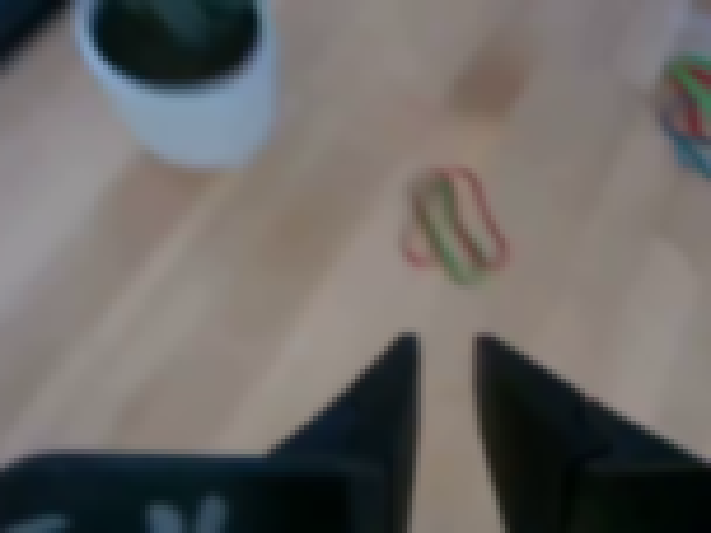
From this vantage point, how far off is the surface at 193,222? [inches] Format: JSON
{"result_in": 11.9}
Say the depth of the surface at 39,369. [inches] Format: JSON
{"result_in": 10.7}
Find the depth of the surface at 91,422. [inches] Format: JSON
{"result_in": 10.5}
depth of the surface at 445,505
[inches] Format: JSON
{"result_in": 11.0}
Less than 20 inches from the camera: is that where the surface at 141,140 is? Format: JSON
{"result": true}
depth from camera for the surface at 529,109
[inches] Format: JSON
{"result_in": 14.2}
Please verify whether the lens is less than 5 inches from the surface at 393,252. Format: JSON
{"result": false}
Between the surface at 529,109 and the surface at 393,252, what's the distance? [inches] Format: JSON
{"result_in": 6.4}
